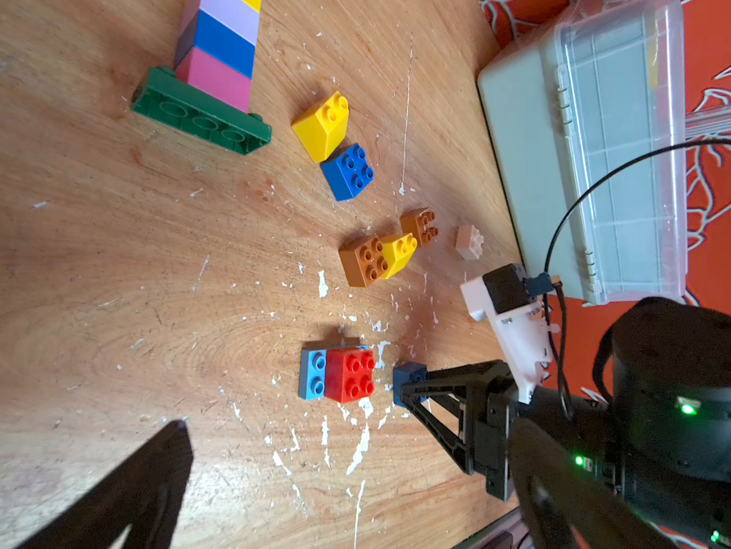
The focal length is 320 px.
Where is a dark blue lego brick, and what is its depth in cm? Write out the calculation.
Location: (349, 173)
Endpoints: (328, 183), (367, 164)
Size in pixels = sqrt((367 - 328)^2 + (183 - 164)^2) = 43 px
Actual size: about 3.6 cm
Depth = focal length * actual size / size in pixels = 320 * 3.6 / 43 = 26.8 cm
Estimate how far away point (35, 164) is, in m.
0.138
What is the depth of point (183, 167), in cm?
18.2
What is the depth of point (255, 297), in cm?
21.0
